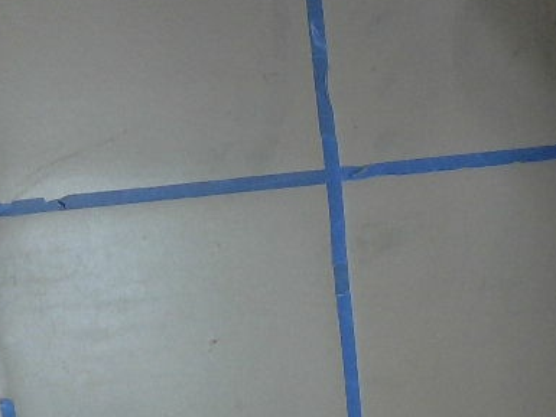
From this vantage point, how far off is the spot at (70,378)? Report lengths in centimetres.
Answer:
The spot at (70,378) sits about 48.1 cm away.
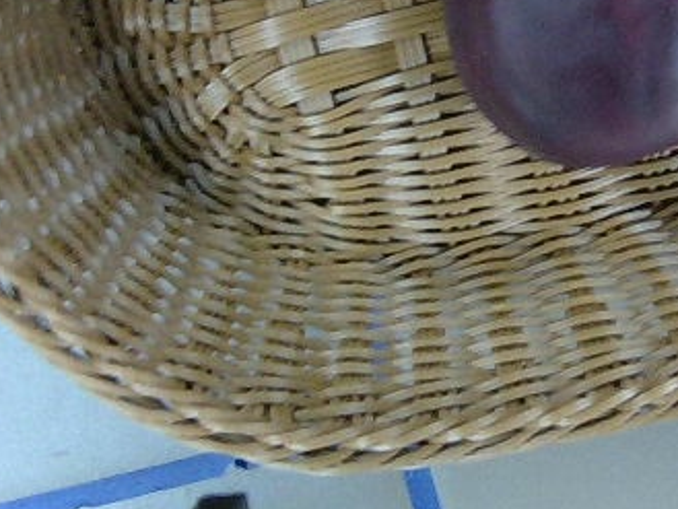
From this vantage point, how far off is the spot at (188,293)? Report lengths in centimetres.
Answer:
The spot at (188,293) sits about 29.0 cm away.
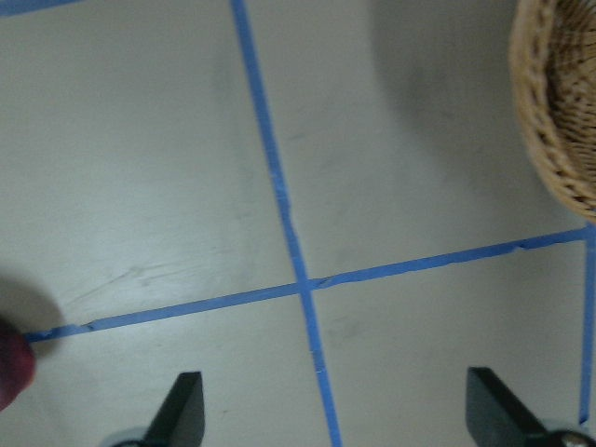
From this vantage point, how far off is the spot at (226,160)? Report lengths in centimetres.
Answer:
The spot at (226,160) sits about 31.4 cm away.
